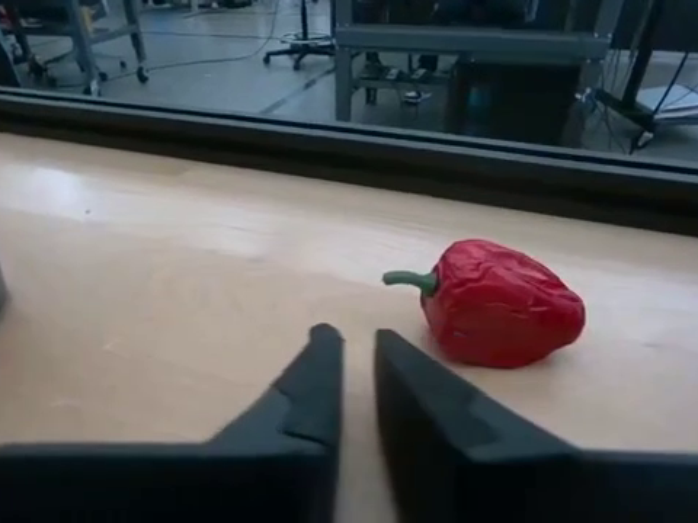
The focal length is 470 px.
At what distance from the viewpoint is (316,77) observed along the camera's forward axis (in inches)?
122.11

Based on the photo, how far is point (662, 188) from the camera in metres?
0.175

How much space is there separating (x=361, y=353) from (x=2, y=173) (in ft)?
0.585

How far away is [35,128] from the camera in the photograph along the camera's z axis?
0.250 metres

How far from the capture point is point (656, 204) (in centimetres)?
17.8

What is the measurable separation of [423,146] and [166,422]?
0.145 metres

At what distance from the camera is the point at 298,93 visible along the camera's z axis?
2.796 m

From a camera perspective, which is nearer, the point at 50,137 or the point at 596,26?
the point at 50,137

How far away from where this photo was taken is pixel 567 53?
7.248 feet

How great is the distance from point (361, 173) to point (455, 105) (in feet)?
7.667

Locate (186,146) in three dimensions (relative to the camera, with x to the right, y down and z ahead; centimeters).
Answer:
(-7.9, -5.6, 22.4)

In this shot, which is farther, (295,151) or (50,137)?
(50,137)

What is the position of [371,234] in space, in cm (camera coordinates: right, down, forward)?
(0.7, -0.9, 15.6)

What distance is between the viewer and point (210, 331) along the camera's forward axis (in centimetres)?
11.8

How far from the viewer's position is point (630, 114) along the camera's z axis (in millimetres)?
2761

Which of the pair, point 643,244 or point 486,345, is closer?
point 486,345

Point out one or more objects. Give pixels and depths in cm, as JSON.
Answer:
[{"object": "red pepper", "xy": [500, 304], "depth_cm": 10.8}]

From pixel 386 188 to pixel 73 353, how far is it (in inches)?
5.05
